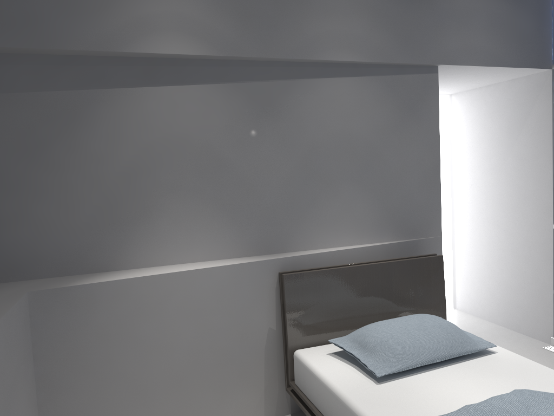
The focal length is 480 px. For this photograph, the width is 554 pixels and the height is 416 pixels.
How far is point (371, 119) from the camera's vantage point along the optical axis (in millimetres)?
2942

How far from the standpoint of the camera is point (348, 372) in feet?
7.37

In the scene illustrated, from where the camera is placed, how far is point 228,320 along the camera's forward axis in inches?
99.8

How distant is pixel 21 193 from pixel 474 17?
289 cm

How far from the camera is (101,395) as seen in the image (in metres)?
2.28

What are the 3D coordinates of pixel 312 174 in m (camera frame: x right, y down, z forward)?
(0.21, -0.20, 2.84)

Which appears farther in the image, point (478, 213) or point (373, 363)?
point (478, 213)

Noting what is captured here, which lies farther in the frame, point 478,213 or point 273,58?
point 478,213

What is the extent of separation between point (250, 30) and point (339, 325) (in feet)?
5.55

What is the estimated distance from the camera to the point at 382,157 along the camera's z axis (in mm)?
2980

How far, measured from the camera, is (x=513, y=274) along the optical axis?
384 centimetres

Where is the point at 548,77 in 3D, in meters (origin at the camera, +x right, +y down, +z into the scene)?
(1.93, -0.93, 3.41)

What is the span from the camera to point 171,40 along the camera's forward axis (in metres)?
2.45

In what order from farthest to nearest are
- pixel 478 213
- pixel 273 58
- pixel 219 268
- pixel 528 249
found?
pixel 478 213 → pixel 528 249 → pixel 273 58 → pixel 219 268

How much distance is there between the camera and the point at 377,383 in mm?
2119

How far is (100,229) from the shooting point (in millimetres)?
2469

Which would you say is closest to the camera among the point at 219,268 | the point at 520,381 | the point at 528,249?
the point at 520,381

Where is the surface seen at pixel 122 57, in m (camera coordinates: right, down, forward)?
(-0.79, -0.77, 2.46)

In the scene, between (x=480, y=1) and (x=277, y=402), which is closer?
(x=277, y=402)

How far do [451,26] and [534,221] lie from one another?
1603 millimetres

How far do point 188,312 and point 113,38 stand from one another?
4.62 ft

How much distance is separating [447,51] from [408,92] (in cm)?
37

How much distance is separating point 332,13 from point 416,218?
1.35 m
